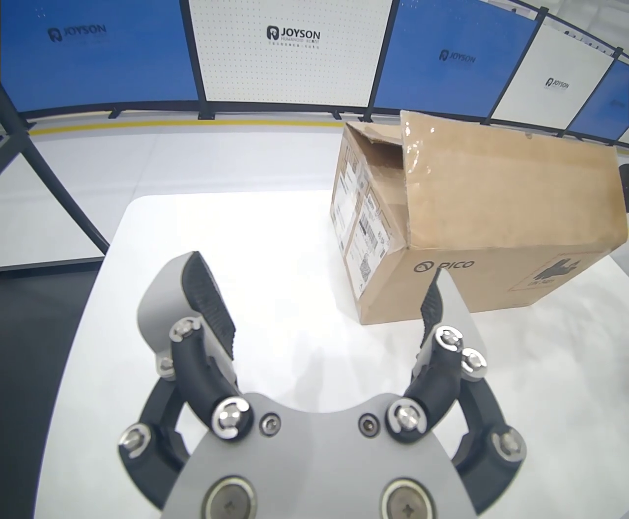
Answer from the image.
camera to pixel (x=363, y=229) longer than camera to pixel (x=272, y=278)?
No
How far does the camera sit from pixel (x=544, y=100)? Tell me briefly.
Estimated at 239.5 centimeters.
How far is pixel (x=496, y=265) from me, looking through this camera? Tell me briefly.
I'd say 23.8 centimeters.
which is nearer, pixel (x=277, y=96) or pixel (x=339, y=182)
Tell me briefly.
That's pixel (x=339, y=182).
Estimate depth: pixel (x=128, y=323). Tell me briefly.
I'd say 28.7 centimeters.
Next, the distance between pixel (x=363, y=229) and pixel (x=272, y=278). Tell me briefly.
I get 15.9 centimeters.
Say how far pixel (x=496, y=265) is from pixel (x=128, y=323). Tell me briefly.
About 43.4 centimeters apart.
